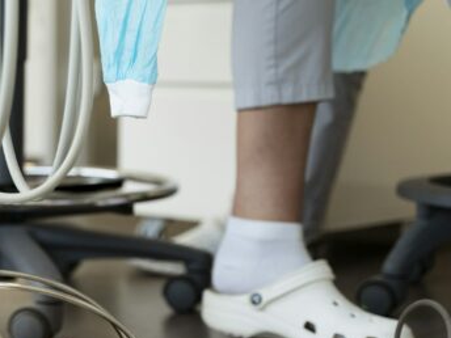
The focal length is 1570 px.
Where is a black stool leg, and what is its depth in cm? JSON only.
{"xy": [130, 248], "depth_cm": 205.7}
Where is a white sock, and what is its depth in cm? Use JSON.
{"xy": [257, 254], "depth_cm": 180.4}
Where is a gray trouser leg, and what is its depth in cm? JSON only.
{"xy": [329, 148], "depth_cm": 217.7}
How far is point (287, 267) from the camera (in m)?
1.793
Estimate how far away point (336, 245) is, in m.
2.561
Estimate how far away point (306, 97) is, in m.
1.760
